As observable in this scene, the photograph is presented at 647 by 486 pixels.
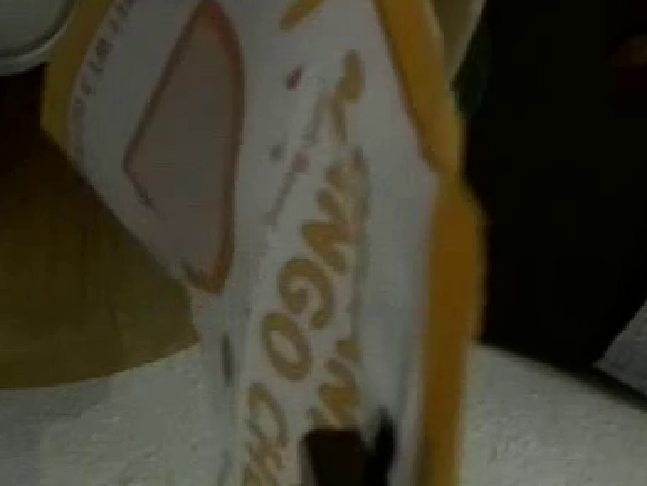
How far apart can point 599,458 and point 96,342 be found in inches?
8.54

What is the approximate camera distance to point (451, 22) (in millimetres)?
285

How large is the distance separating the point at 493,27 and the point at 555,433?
0.497 feet

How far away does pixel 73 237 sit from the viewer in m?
0.368

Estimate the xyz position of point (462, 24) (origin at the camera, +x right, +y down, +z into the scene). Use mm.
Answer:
(29, -47, 286)

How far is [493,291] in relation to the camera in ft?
1.615

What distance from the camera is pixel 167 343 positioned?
0.345m

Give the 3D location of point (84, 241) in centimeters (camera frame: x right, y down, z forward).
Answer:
(-7.1, -0.1, 36.5)

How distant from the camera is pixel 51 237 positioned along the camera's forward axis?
0.371 meters

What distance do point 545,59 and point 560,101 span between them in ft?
0.054

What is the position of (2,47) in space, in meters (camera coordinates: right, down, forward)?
(-0.079, -0.048, 0.300)

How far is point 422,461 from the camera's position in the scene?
142mm

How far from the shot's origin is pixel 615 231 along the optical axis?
18.63 inches

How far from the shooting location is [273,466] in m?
0.170

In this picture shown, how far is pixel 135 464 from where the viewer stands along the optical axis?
1.312 ft
